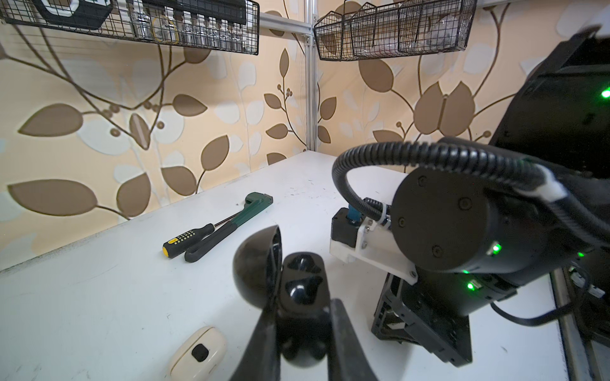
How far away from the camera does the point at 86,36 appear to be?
0.393m

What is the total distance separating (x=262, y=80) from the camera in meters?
0.698

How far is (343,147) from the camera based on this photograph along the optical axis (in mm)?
872

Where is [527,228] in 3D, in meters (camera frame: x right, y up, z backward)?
(0.109, -0.018, -0.104)

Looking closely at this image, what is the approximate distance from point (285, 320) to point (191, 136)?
61.3 cm

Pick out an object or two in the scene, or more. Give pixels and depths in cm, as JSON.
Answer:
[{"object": "open black charging case", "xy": [302, 280], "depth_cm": 8.5}, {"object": "closed cream case", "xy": [198, 352], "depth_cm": 22.4}]

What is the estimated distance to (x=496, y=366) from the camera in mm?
228

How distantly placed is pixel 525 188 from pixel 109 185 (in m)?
0.648

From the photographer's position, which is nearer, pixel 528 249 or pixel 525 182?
pixel 525 182

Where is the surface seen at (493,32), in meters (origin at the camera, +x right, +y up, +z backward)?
(0.444, 0.345, -0.500)

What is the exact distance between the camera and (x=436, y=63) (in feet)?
1.930

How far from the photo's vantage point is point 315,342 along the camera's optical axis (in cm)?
7.1

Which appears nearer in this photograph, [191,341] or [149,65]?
[191,341]

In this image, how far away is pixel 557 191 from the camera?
82 mm

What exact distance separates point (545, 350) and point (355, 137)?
0.691 metres

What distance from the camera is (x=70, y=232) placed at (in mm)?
443

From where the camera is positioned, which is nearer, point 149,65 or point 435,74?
point 149,65

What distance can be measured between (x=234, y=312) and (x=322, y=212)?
26.7 centimetres
